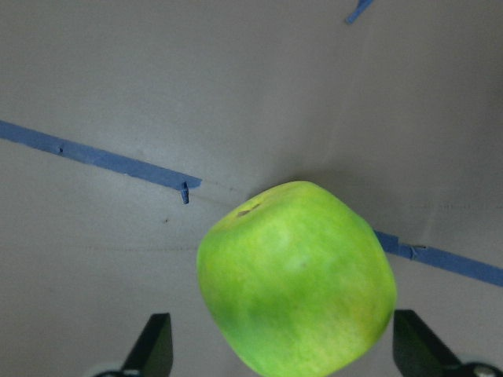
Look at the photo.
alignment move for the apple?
0.4 centimeters right and 2.7 centimeters up to line up with the apple.
